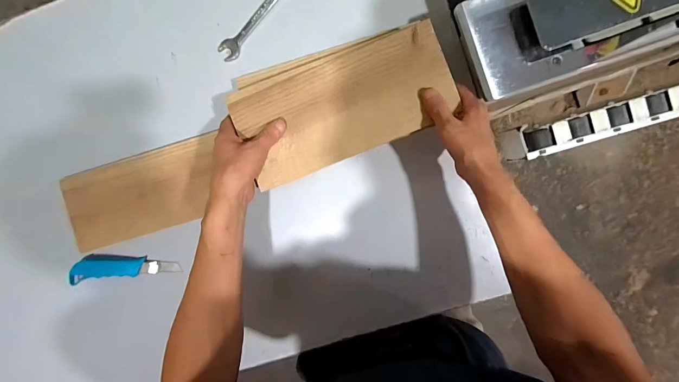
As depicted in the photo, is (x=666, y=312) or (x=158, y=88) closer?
(x=158, y=88)

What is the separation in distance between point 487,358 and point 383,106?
40.4cm

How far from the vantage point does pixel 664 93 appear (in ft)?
1.378

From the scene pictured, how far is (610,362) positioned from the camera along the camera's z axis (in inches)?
11.82

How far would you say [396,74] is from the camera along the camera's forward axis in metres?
0.438

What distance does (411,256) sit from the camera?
0.532 meters

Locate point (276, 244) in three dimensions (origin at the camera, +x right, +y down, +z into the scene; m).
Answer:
(-0.105, 0.088, 0.535)

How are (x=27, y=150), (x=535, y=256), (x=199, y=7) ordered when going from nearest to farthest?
(x=535, y=256) < (x=199, y=7) < (x=27, y=150)

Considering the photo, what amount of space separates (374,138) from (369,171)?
0.089 metres

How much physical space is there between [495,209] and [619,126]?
0.215 m

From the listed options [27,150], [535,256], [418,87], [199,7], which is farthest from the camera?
[27,150]

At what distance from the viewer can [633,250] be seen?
4.809 feet

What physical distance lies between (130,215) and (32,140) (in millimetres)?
316

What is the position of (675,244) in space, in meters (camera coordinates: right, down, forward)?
(1.467, 0.233, 1.411)

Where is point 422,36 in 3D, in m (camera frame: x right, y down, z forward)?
(0.110, -0.206, 0.429)

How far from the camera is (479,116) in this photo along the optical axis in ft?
1.322

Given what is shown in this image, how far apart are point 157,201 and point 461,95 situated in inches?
19.89

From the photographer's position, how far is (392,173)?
0.525m

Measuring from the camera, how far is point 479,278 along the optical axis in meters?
0.523

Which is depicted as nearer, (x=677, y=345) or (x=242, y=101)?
(x=242, y=101)

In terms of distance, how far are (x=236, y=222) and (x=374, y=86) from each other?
0.257 meters

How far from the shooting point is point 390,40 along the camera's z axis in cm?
43.7

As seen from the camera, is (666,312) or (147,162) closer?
(147,162)
